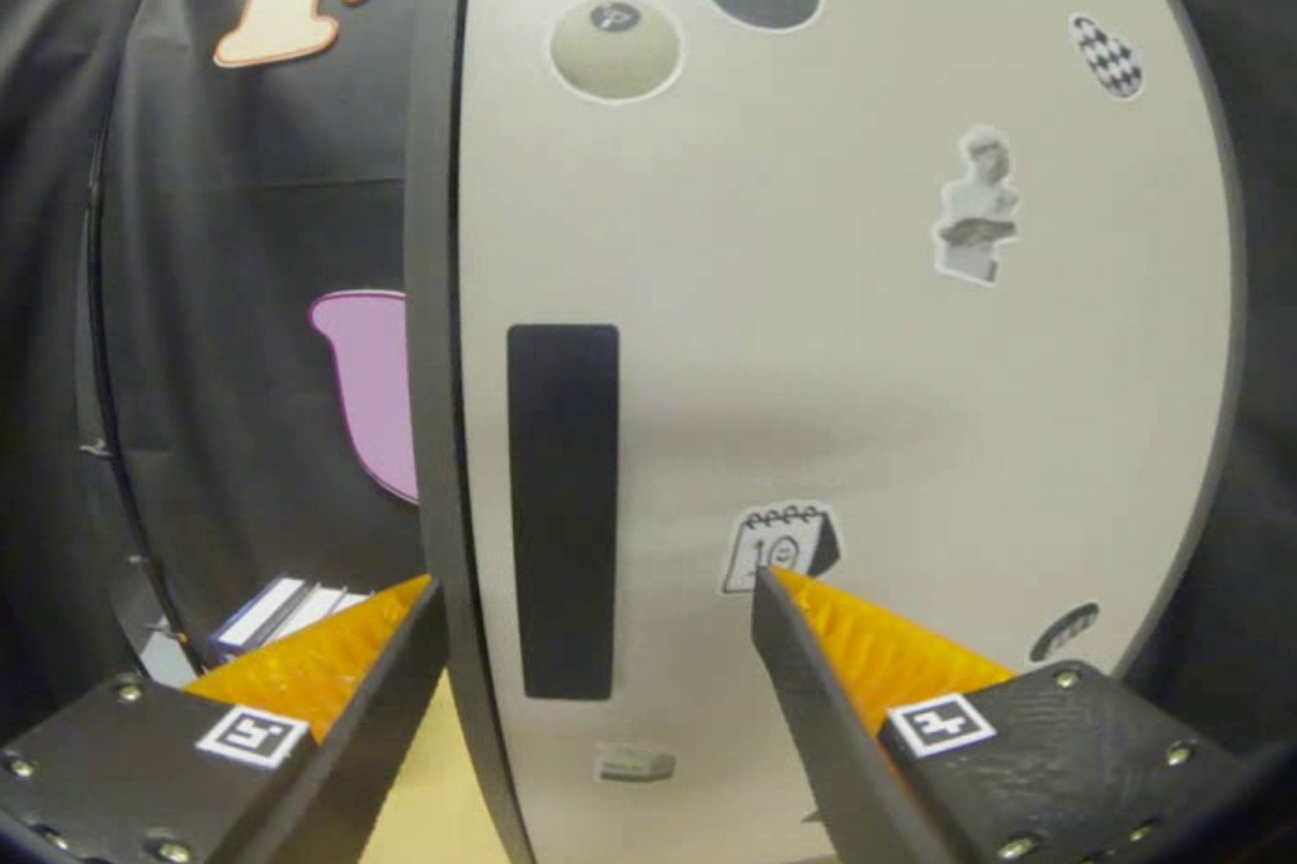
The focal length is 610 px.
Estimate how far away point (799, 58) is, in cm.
18.2
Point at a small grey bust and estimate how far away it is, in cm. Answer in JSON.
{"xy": [976, 209], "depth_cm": 18.7}
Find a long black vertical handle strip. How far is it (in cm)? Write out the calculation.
Position in the image: (563, 510)
Edge pixels: (511, 511), (617, 511)
Apparent size = 617 - 511 = 106 px
Real size: about 3.6 cm
Distance = focal length * real size / apparent size = 610 * 3.6 / 106 = 20.7 cm
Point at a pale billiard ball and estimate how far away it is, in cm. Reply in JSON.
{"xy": [615, 49], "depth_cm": 18.3}
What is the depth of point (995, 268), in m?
0.189
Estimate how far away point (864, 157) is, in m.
0.185
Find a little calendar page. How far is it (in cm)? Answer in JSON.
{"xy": [781, 547], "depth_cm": 20.1}
